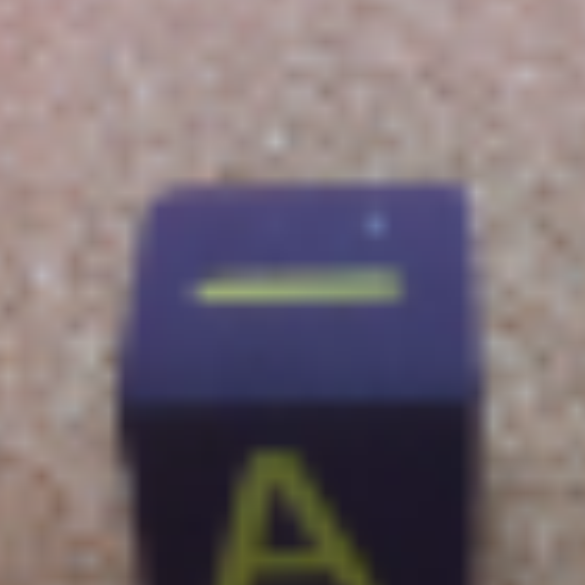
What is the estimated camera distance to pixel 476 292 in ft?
0.542

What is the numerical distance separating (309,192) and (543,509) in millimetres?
44

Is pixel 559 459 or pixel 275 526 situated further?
pixel 559 459

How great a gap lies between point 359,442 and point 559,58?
0.386ft

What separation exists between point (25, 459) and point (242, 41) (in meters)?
0.091

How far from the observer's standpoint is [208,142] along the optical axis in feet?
0.815

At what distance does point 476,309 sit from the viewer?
0.164 metres

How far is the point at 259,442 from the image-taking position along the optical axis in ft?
0.518

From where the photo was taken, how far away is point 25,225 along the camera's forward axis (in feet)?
0.774

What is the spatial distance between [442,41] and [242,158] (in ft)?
0.134

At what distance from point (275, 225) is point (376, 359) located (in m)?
0.022

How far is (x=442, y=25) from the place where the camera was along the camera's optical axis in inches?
10.59

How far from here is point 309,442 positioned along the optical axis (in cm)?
15.8

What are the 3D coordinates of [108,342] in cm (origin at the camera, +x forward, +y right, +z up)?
(21.6, -2.2, -0.6)

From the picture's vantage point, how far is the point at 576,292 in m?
0.217

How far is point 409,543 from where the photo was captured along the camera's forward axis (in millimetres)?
165

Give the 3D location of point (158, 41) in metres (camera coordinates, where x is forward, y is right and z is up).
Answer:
(0.270, -0.020, 0.038)

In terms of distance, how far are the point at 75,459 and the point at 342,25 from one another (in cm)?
9.8

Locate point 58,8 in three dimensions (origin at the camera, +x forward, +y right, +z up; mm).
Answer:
(279, -36, 44)
